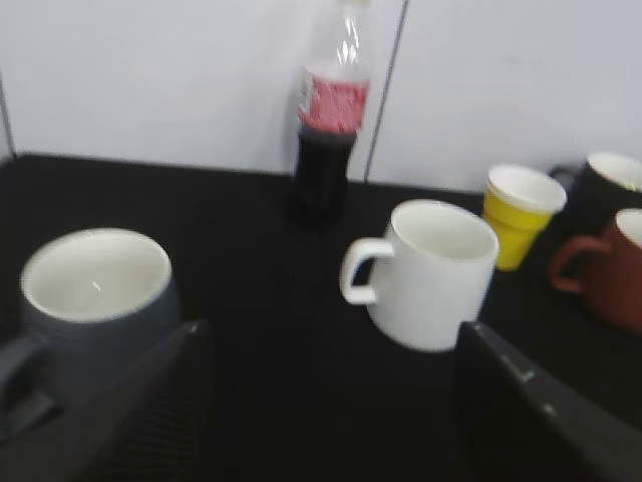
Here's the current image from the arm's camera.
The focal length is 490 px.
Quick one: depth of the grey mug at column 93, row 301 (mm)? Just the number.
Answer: 294
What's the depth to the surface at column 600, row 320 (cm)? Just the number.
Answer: 44.5
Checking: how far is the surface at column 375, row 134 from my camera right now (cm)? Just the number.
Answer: 57.1
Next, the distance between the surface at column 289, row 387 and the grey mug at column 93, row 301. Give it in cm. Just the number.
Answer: 13.5
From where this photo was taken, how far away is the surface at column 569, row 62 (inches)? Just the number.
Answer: 21.7
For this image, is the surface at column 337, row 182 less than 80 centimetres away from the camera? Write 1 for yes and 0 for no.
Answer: 1
